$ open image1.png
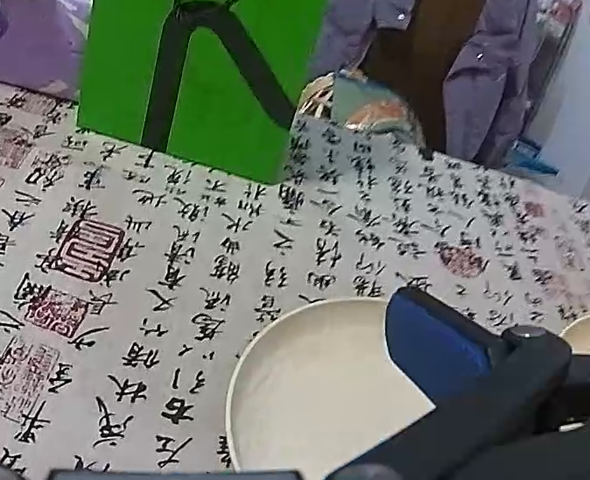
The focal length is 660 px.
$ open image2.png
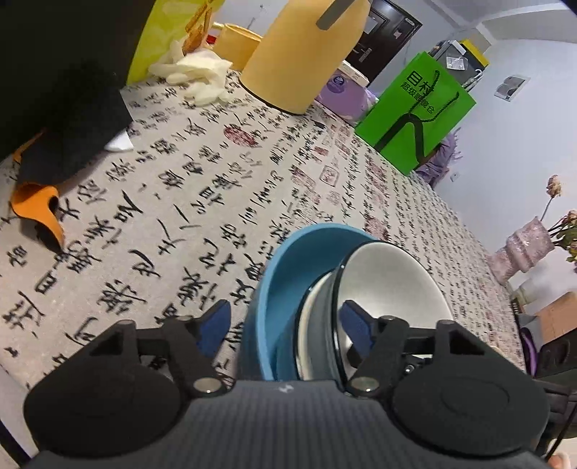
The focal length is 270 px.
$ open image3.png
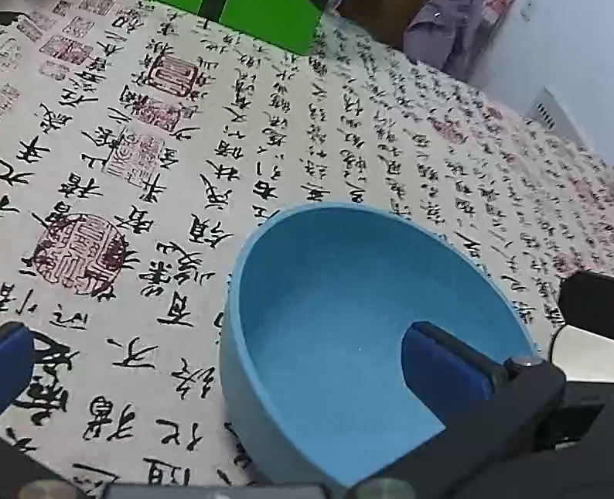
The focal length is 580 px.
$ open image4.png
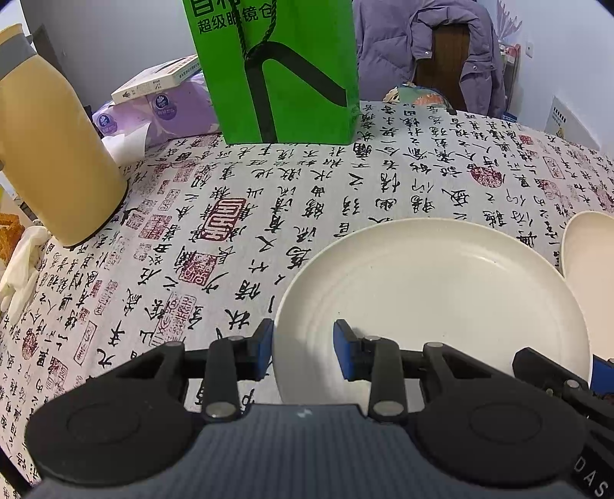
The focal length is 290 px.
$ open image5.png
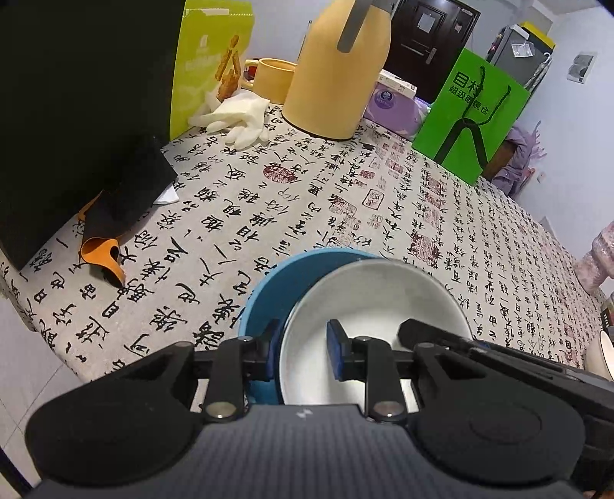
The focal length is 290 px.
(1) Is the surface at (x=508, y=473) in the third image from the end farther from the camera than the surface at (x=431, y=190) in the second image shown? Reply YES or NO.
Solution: NO
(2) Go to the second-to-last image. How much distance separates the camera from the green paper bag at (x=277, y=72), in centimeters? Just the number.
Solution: 27.1
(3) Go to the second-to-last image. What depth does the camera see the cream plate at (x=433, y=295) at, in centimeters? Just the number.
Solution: 17.0
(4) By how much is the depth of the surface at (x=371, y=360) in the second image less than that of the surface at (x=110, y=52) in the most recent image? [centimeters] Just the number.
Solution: 9.2
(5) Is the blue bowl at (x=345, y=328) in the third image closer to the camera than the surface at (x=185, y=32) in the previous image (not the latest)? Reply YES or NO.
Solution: YES
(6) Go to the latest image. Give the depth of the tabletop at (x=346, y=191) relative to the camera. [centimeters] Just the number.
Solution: 38.2
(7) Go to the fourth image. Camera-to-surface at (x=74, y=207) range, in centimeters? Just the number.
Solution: 27.0
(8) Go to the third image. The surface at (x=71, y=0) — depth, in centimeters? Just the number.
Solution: 44.2
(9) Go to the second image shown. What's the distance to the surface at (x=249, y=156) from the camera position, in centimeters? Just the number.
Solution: 28.8
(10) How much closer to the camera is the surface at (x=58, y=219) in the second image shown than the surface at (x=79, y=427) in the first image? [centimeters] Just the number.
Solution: 18.8
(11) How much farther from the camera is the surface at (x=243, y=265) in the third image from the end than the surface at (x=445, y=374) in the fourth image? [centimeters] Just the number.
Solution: 14.6
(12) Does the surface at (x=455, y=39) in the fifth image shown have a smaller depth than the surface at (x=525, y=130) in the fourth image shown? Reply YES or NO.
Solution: NO
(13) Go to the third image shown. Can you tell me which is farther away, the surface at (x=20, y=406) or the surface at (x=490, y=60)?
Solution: surface at (x=490, y=60)
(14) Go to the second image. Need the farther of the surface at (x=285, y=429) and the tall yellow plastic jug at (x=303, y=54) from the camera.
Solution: tall yellow plastic jug at (x=303, y=54)
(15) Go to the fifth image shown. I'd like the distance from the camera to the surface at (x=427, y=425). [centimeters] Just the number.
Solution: 5.1
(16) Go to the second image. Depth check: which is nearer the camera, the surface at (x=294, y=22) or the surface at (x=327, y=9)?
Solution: surface at (x=327, y=9)
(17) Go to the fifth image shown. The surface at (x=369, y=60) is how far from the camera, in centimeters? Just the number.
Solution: 36.7
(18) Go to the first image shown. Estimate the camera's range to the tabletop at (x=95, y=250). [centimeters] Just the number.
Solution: 41.8
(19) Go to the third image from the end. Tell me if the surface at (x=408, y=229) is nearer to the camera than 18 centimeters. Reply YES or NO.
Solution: NO
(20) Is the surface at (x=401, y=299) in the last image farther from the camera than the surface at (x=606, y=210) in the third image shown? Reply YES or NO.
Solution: NO
